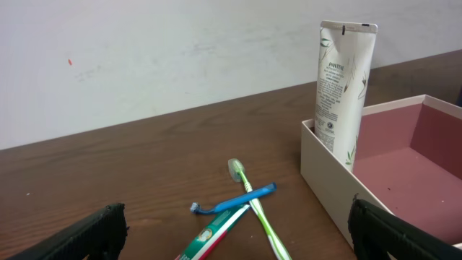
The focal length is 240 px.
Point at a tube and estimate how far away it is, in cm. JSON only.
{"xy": [347, 37], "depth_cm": 22.2}
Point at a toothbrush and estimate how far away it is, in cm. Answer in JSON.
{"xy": [234, 165], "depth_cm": 36.9}
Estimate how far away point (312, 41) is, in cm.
61.5
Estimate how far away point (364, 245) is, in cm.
7.6
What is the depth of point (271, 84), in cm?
64.8
